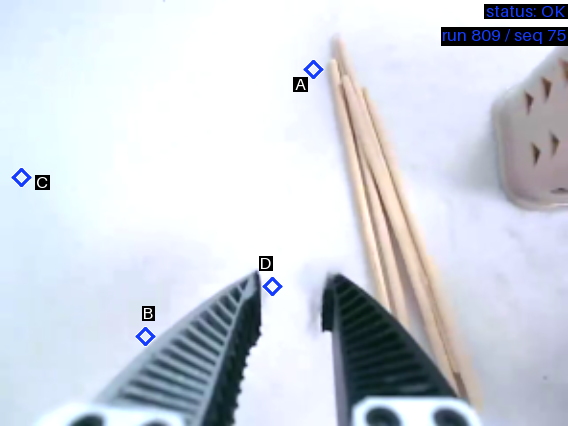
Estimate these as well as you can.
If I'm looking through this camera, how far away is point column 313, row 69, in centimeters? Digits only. 24.6
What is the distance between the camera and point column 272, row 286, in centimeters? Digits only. 22.6
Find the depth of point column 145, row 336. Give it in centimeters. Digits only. 22.8
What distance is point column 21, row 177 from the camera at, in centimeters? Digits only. 25.3
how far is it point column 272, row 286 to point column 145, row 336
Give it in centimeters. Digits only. 7.8
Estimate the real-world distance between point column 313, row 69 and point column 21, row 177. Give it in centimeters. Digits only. 19.5
